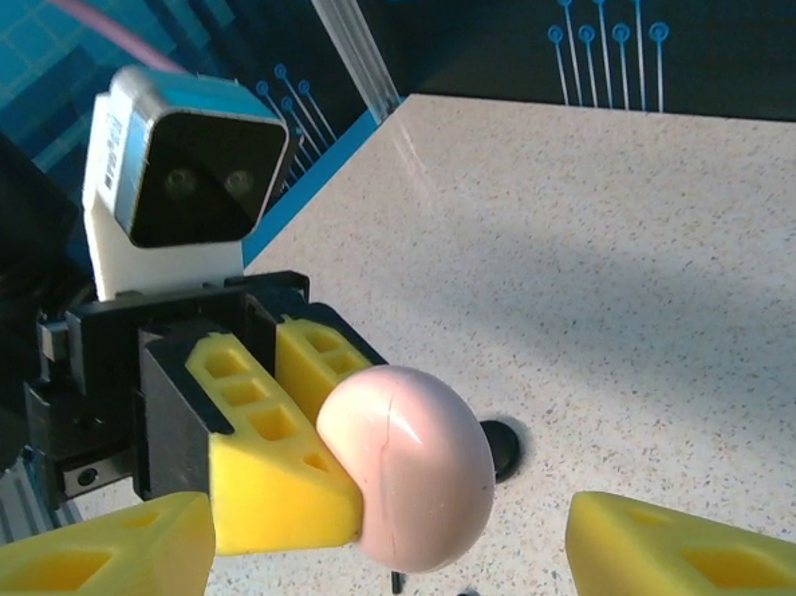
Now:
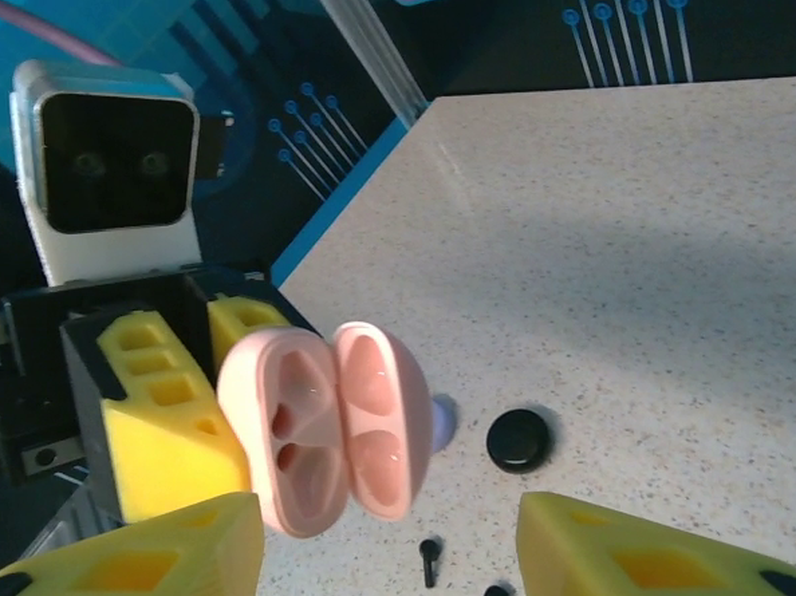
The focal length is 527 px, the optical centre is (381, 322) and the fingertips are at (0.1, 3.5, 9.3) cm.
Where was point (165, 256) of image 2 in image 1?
[212, 269]
